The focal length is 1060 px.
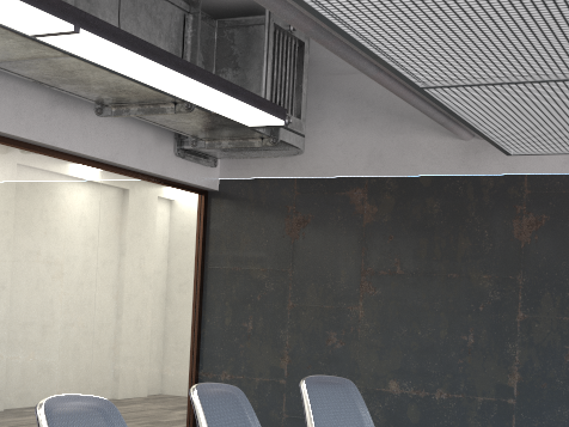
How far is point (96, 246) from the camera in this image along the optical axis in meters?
7.44

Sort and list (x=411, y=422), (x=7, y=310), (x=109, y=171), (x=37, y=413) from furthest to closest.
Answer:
(x=411, y=422) → (x=109, y=171) → (x=7, y=310) → (x=37, y=413)

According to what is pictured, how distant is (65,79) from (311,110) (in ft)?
10.4

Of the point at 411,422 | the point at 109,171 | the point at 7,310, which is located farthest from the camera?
the point at 411,422

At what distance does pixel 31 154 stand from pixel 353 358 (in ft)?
10.1

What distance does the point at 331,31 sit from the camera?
5209 millimetres

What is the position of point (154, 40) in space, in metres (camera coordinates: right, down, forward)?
(-0.74, -0.98, 6.08)

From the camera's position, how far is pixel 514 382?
7841 millimetres

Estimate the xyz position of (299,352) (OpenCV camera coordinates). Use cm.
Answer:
(12, 111, 851)

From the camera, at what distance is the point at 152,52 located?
4475 mm

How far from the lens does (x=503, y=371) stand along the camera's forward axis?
7883 mm

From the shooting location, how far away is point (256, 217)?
8.79 m

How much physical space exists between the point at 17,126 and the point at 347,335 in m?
3.25

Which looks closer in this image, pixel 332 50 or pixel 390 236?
pixel 332 50

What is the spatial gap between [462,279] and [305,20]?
3.51 m

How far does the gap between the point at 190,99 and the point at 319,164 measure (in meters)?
3.53

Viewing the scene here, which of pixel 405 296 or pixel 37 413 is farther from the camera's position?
pixel 405 296

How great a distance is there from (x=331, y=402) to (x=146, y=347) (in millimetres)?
3526

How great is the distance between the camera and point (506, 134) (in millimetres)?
5033

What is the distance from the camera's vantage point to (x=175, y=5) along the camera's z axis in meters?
6.30

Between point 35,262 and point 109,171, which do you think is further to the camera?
point 109,171

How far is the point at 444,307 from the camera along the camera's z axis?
810cm

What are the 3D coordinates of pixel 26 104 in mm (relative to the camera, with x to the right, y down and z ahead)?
(-1590, -675, 6501)
